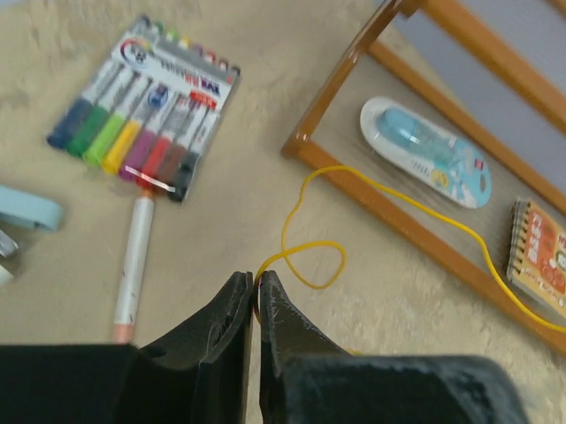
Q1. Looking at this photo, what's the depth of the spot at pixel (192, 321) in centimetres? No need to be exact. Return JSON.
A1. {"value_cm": 9}

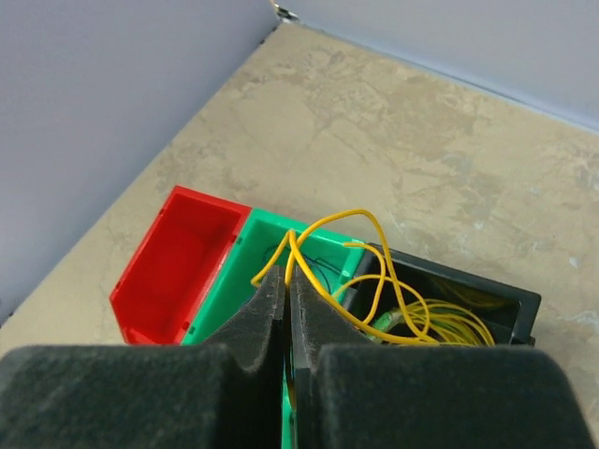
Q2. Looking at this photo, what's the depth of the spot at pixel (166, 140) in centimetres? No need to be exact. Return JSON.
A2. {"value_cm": 68}

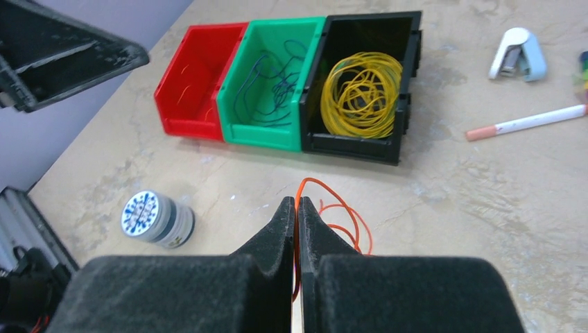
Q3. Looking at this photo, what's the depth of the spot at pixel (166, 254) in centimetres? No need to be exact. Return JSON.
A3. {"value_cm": 43}

